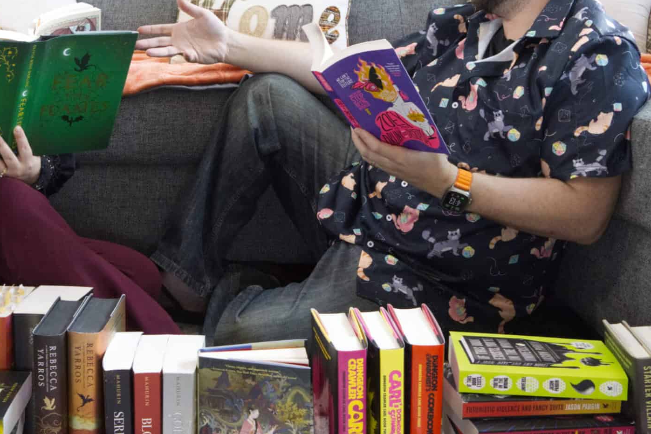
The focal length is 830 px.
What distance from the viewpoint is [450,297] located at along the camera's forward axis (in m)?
1.37

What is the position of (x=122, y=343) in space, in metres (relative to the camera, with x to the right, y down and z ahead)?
(-0.26, 0.16, 1.06)

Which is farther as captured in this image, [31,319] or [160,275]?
[160,275]

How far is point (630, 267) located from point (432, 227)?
296 mm

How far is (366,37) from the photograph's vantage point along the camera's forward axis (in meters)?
2.19

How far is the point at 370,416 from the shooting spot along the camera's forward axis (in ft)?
3.43

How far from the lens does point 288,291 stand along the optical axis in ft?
4.94

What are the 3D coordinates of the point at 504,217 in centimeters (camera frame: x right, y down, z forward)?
(26, 0, 124)

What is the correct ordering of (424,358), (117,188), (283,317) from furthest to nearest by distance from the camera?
1. (117,188)
2. (283,317)
3. (424,358)

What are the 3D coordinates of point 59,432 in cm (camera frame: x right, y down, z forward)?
(-33, 27, 102)

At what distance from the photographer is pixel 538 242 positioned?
4.39 ft

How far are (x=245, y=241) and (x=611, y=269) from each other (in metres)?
0.75

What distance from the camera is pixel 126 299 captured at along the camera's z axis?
1.25 metres

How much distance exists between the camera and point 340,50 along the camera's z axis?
1.06 meters

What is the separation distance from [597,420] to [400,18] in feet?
4.42

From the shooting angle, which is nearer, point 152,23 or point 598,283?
point 598,283

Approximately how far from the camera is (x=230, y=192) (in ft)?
5.17

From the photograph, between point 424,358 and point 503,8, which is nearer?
point 424,358

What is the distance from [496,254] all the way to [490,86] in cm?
26

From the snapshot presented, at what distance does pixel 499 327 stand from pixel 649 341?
311mm

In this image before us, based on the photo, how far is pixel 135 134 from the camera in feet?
5.63

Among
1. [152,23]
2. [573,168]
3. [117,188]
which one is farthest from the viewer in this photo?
[152,23]

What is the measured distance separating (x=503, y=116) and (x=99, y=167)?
2.95 ft
